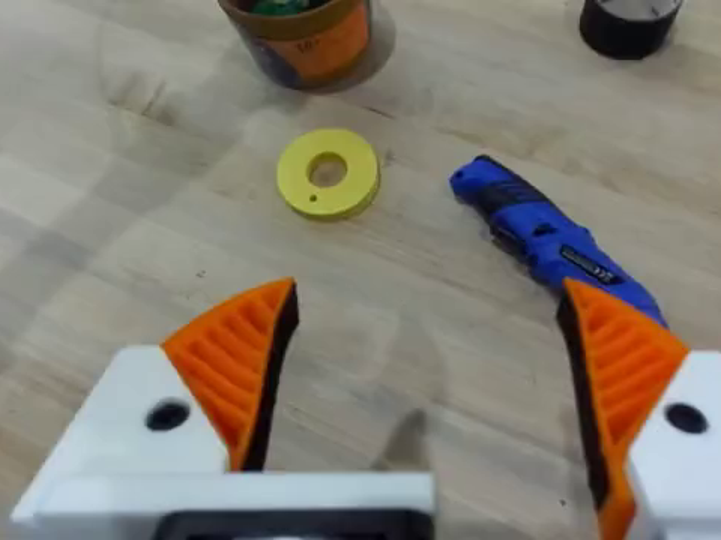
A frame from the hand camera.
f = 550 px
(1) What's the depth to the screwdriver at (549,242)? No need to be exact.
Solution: ~407 millimetres
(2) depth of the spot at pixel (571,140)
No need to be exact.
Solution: ~480 millimetres
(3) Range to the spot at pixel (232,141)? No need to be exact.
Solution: ~530 millimetres
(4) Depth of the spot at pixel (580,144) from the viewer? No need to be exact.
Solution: ~477 millimetres
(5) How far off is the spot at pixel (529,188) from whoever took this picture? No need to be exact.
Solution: ~432 millimetres
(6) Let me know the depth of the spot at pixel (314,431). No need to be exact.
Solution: ~420 millimetres
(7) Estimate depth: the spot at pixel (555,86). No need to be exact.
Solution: ~503 millimetres
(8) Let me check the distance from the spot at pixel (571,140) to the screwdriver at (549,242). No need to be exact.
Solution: ~130 millimetres
